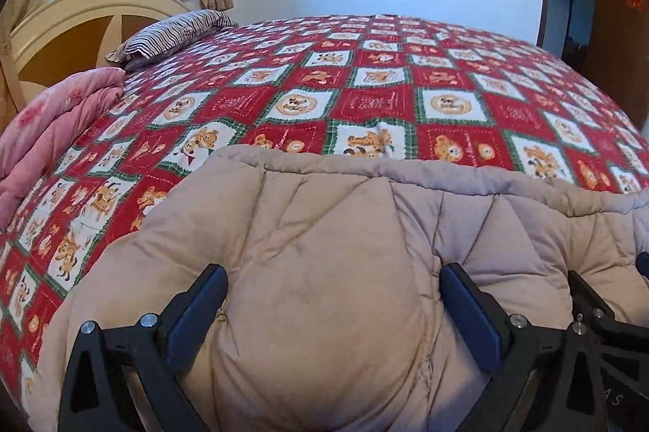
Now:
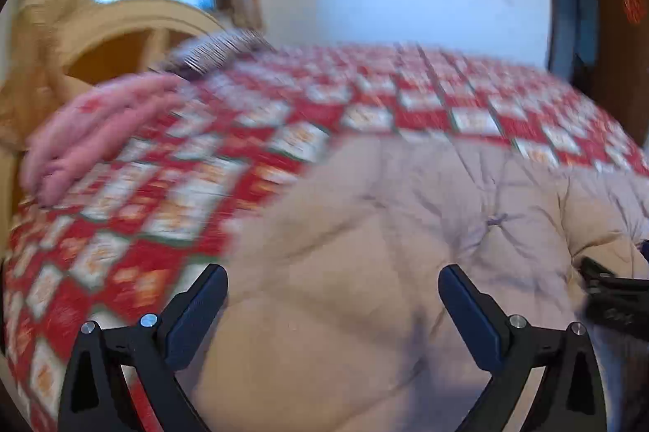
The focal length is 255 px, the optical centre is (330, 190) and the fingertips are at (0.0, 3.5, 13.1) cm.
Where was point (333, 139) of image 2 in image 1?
[240, 143]
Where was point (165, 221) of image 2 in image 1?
[60, 263]
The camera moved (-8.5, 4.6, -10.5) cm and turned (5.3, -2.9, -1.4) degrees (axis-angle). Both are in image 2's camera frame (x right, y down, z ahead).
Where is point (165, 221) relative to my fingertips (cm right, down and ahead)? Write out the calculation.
In image 1: (60, 263)
Lens distortion: too large to triangulate
Depth: about 25.3 cm
Right of the camera: about -19.5 cm
Down from the camera: about 3.6 cm
From the fingertips = (right, down, depth) - fingertips = (-19.5, 3.6, 25.3) - (0.0, 3.5, 13.1) = (-19.5, 0.1, 12.2) cm
Is that point where the fingertips would close? no
